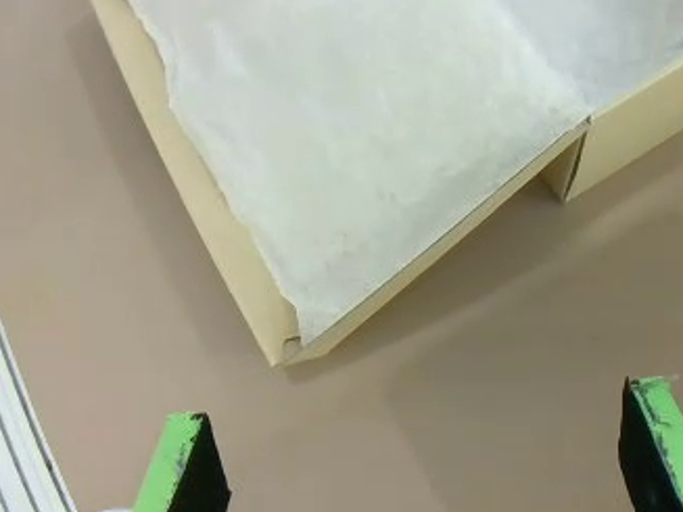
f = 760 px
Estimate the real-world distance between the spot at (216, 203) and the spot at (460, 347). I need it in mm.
177 millimeters.

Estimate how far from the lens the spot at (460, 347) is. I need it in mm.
448 millimeters.

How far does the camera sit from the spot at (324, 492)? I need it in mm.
437 millimeters.

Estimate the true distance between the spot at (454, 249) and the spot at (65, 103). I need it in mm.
316 millimeters.

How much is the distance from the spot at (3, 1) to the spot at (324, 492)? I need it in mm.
489 millimeters.

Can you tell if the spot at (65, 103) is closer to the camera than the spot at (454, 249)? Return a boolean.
False

